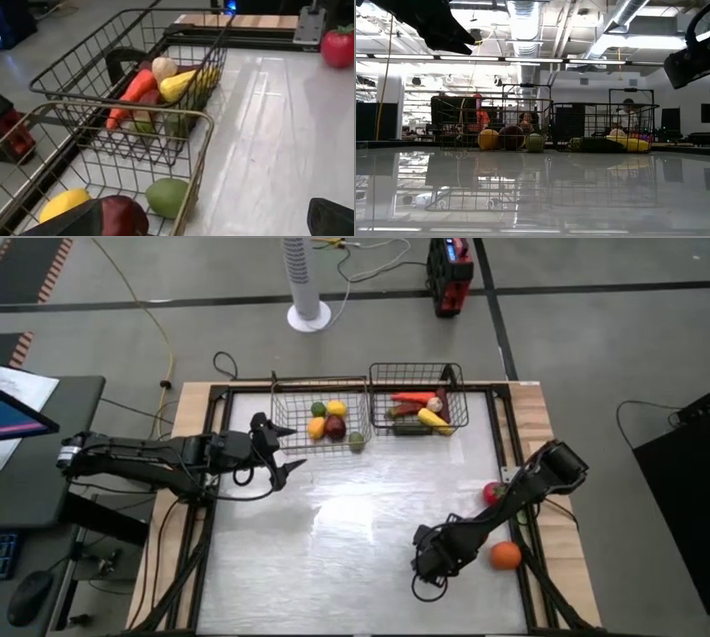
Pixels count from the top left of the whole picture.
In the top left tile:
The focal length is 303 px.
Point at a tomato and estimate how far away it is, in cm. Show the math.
Pixel: (342, 45)
Endpoints: (338, 28), (350, 65)
Apparent size = sqrt((350 - 338)^2 + (65 - 28)^2) = 39 px
Real size: about 6.9 cm
Depth = focal length * real size / apparent size = 303 * 6.9 / 39 = 53.6 cm
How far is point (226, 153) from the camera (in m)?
0.441
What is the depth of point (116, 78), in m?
0.664
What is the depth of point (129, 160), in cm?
45.6
